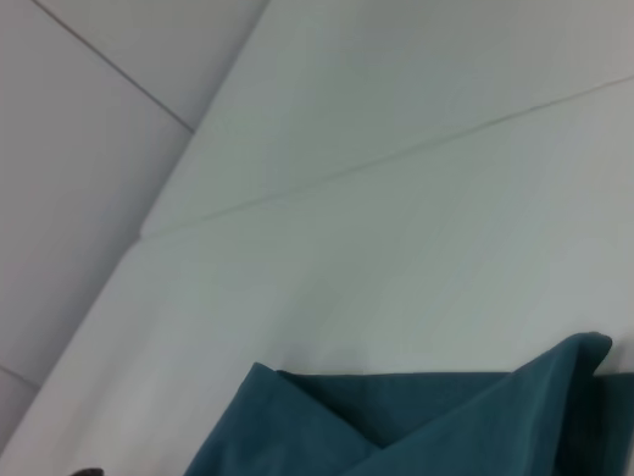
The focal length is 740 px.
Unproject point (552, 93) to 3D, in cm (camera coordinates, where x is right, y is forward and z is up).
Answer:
(15.0, 47.2, 9.2)

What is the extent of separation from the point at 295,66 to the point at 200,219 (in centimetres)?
21.8

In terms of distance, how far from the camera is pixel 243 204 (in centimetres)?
73.7

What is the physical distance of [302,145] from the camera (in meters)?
0.716

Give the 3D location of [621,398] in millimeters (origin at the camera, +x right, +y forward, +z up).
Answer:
(123, 300, -65)

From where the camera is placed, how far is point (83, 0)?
37.57 inches

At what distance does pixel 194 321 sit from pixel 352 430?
11.56 inches

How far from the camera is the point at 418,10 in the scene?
70.7 cm

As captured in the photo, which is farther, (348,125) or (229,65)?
(229,65)

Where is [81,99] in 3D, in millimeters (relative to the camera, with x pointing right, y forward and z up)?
(-299, 948, 176)

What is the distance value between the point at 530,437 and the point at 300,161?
0.432m

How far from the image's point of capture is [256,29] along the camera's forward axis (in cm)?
108.5

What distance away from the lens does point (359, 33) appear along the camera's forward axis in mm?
783

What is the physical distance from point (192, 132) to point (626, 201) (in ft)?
2.479

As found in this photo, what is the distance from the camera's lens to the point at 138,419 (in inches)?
24.37

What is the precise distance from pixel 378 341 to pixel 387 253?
2.93 inches

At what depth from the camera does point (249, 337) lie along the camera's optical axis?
22.28 inches

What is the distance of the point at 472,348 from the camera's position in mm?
386

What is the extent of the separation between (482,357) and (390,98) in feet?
1.043

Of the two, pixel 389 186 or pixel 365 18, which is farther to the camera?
pixel 365 18

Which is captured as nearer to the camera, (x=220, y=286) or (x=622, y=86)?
(x=622, y=86)

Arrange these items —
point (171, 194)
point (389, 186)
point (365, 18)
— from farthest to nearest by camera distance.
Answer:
point (171, 194), point (365, 18), point (389, 186)

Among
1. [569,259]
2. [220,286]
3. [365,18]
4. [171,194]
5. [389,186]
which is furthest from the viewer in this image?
[171,194]
